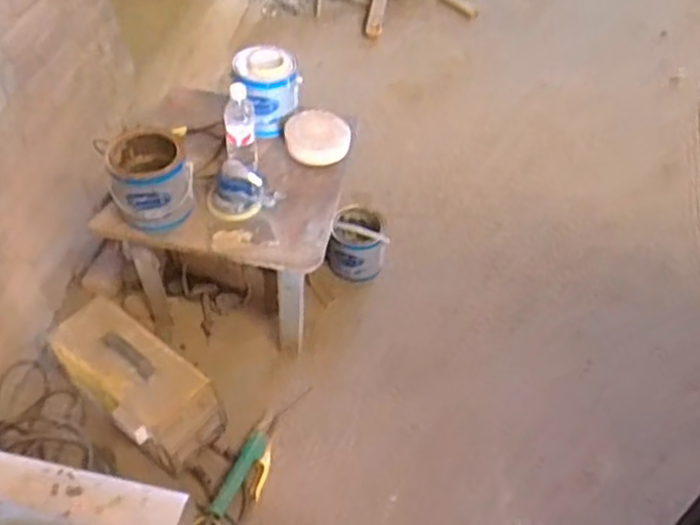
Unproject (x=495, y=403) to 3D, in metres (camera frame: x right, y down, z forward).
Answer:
(0.362, 0.351, 1.648)

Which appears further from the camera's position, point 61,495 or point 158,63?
point 158,63

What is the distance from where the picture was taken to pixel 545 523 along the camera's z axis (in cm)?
148.1

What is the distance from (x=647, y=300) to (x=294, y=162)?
1.104 m

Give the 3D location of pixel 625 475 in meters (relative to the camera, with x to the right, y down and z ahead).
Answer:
(0.645, 0.497, 1.548)

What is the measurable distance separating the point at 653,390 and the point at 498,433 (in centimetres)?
44.0

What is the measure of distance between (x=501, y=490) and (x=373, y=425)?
0.328m

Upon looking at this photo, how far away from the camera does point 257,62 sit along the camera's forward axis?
1573 millimetres

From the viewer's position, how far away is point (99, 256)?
6.031ft

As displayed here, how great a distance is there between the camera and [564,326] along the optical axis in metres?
1.823

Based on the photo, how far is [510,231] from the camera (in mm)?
2065

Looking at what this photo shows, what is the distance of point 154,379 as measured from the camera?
1363mm

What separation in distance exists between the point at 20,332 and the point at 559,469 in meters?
1.331

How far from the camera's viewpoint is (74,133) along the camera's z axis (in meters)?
1.694

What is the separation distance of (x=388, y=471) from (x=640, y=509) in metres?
0.581

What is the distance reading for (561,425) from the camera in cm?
162.4

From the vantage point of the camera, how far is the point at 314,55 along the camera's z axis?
8.667ft

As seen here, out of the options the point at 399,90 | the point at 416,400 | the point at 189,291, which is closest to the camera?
the point at 416,400

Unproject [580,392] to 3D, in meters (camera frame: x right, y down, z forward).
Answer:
(0.589, 0.332, 1.692)

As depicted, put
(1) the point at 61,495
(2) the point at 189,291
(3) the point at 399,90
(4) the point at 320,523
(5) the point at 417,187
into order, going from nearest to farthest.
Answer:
(1) the point at 61,495
(4) the point at 320,523
(2) the point at 189,291
(5) the point at 417,187
(3) the point at 399,90

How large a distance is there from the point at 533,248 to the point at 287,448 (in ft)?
3.219

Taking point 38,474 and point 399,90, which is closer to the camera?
point 38,474

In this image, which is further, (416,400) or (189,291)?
(189,291)
